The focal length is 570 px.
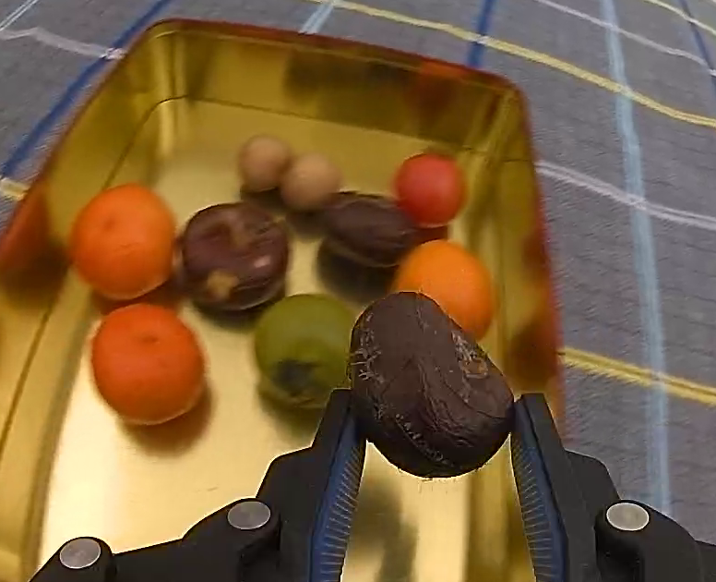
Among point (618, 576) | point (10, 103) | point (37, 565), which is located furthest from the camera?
point (10, 103)

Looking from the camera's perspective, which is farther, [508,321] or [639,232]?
[639,232]

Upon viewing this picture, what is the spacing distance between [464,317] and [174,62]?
17.7 cm

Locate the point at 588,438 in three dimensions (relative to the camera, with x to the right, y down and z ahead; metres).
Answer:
(0.086, 0.057, 0.200)

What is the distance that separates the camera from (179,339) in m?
0.170

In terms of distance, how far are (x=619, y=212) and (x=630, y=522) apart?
236 millimetres

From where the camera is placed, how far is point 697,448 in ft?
0.658

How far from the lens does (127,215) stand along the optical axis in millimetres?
184

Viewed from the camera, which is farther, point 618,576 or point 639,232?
point 639,232

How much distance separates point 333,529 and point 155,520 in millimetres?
110

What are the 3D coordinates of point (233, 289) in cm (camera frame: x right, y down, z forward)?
(-4.3, 0.0, 19.5)

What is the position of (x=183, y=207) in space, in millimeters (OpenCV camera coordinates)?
(-75, -34, 233)

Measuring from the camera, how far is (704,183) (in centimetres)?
29.8

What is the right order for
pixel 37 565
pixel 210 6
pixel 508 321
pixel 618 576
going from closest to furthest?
pixel 618 576 → pixel 37 565 → pixel 508 321 → pixel 210 6

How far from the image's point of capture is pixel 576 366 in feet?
0.710

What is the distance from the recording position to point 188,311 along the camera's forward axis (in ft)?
0.679

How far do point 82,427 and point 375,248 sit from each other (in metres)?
0.125

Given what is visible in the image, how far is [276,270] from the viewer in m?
0.201

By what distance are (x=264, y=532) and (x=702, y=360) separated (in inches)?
8.95

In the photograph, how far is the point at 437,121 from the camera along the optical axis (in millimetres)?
261

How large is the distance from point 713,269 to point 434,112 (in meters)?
0.169

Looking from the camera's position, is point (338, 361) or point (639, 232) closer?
point (338, 361)

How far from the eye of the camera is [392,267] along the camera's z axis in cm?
21.6
